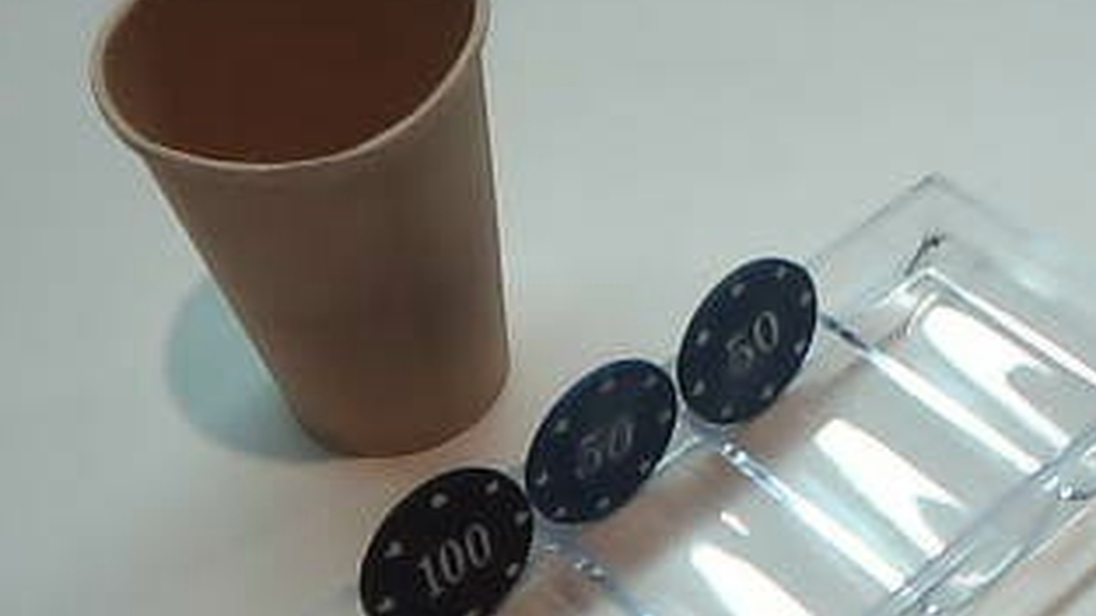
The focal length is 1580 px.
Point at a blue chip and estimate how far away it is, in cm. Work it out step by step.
Location: (593, 449)
Opposite edges: (549, 517), (650, 365)
Apparent size = sqrt((650 - 549)^2 + (517 - 365)^2) = 182 px
Physical size: about 3.7 cm
Depth = focal length * physical size / apparent size = 1580 * 3.7 / 182 = 32.1 cm
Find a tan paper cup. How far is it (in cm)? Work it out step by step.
Location: (292, 75)
Opposite edges: (209, 266), (480, 92)
Apparent size = sqrt((480 - 209)^2 + (266 - 92)^2) = 322 px
Physical size: about 6.1 cm
Depth = focal length * physical size / apparent size = 1580 * 6.1 / 322 = 29.9 cm
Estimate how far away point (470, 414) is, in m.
0.351
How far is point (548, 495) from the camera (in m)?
0.314
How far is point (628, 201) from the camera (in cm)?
39.8
